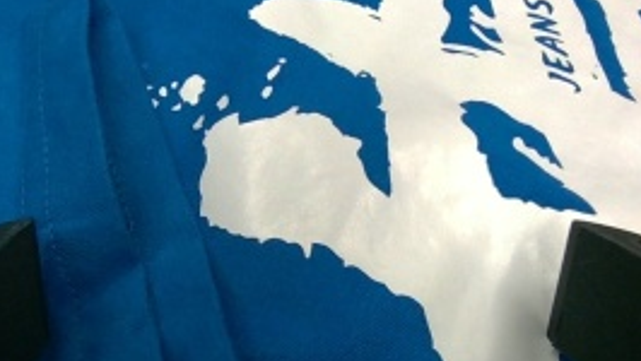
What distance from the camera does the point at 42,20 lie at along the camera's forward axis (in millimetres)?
113

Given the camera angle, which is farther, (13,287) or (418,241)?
(418,241)

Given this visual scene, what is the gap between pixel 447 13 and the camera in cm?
13.8

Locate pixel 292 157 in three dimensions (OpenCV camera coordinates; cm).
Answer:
(-0.5, -0.4, 9.7)

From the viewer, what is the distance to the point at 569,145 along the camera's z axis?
12.0 centimetres

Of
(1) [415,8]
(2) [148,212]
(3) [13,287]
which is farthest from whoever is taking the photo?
(1) [415,8]

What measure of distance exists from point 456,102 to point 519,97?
25 mm

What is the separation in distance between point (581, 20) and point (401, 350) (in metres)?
0.10

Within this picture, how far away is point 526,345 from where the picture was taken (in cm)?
8.8

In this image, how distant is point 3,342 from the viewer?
67 millimetres

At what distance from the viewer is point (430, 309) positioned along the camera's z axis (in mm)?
88

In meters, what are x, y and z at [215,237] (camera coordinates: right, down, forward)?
(-0.019, 0.010, 0.091)

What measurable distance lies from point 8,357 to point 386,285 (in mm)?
59

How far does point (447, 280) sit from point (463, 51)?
6.4 cm

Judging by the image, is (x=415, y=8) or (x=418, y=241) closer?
(x=418, y=241)

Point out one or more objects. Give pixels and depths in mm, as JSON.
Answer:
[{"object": "folded sleeve ridge", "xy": [104, 188], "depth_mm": 90}]

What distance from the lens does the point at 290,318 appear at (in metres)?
0.09

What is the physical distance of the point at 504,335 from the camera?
0.09 meters
